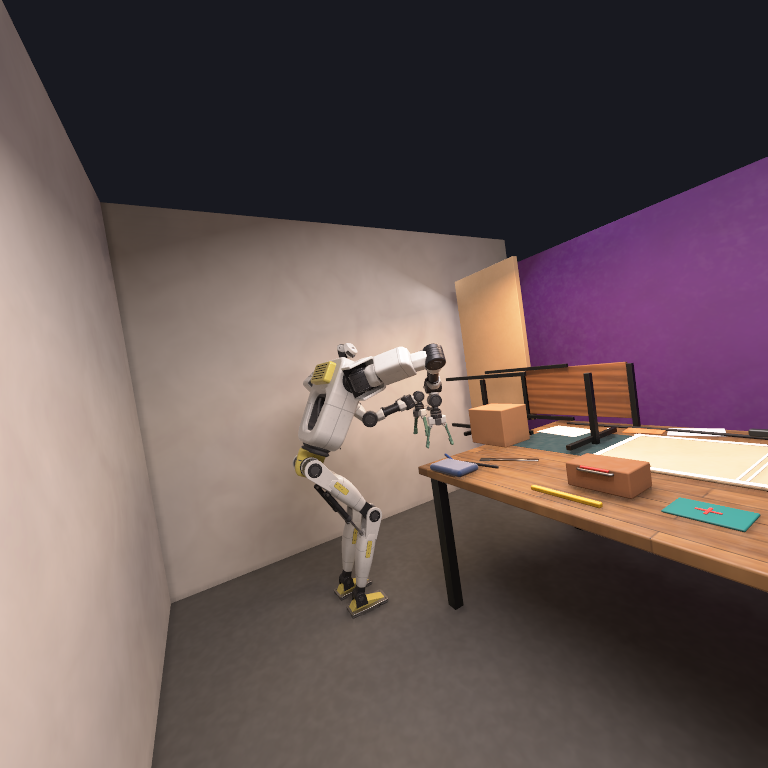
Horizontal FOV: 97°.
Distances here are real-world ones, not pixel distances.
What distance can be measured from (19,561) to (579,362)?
345.8 cm

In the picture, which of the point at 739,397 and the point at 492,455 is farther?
the point at 739,397

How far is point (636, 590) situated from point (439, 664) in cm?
109.9

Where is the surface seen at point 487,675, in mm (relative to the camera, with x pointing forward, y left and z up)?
(1387, -427, -1203)

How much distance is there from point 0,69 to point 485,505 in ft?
11.248

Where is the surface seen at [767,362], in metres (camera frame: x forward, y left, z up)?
(2.039, -2.326, 0.130)

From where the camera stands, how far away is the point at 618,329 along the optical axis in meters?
2.711

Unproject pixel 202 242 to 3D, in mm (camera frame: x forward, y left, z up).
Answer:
(2366, 1278, 996)

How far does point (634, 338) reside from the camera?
2624 millimetres

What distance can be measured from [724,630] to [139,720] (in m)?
2.329

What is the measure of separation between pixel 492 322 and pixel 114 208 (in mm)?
2819

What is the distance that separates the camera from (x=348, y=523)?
2.056 m

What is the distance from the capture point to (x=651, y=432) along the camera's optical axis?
1810 mm

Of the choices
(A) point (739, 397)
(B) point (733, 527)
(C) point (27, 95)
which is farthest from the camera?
(A) point (739, 397)

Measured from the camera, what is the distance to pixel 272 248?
260.2cm

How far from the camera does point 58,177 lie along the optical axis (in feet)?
4.293

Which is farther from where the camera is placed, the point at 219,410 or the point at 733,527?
the point at 219,410

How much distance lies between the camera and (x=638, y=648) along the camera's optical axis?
140.9 centimetres

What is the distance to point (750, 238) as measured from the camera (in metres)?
2.025

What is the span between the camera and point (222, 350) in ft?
7.886

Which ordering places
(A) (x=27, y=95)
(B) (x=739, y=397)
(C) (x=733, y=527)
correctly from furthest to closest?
(B) (x=739, y=397)
(A) (x=27, y=95)
(C) (x=733, y=527)

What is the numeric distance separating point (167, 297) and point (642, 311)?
11.244 ft

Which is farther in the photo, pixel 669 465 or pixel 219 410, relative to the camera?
pixel 219 410
